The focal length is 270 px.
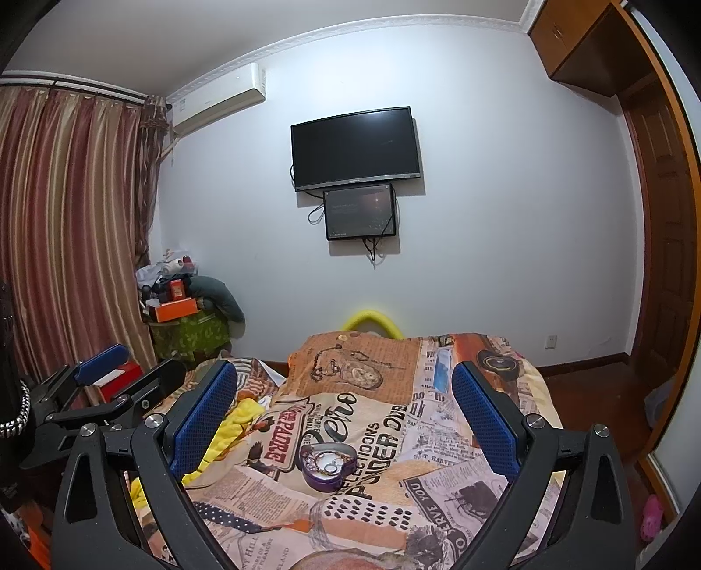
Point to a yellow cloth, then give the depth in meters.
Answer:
[237,421], 0.645 meters

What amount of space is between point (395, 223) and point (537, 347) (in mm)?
1240

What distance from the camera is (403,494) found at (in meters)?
0.311

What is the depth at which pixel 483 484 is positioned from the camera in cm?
32.2

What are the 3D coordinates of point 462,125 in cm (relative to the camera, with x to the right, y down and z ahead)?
(71.3, -97.7, 127.3)

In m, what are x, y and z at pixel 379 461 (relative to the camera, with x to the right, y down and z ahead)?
(0.069, 0.317, 0.427)

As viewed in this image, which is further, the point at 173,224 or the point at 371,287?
the point at 173,224

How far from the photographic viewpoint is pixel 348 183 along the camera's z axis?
1.457 m

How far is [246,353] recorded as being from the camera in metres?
1.954

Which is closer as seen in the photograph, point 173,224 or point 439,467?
point 439,467

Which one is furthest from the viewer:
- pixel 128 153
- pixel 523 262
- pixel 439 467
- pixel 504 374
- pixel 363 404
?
pixel 128 153

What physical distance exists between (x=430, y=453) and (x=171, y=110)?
2865 millimetres

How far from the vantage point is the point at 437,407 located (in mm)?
579

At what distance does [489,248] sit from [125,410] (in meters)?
1.642

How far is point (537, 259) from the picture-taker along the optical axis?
1.315 m

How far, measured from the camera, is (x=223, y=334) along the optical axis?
6.035 feet

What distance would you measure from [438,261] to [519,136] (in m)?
0.977

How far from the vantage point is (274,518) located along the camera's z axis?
11.03 inches

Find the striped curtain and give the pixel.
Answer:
[75,228]
